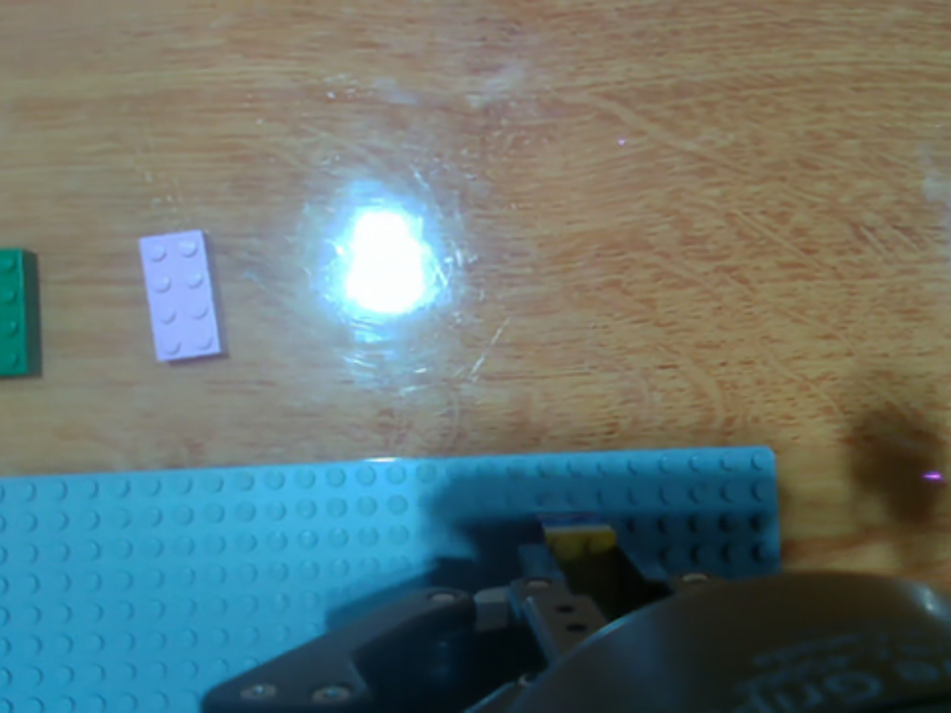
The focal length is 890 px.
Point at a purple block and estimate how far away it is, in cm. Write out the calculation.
Position in the image: (173, 254)
Endpoints: (171, 235), (189, 356)
Span in pixels = √((189 - 171)² + (356 - 235)²) = 122 px
Actual span ≈ 3.2 cm
Depth = focal length × actual span / span in pixels = 890 × 3.2 / 122 = 23.3 cm
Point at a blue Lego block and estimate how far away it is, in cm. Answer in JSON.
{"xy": [82, 593], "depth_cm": 23.1}
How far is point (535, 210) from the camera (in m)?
0.240
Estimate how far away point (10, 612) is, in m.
0.231
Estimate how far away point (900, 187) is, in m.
0.242
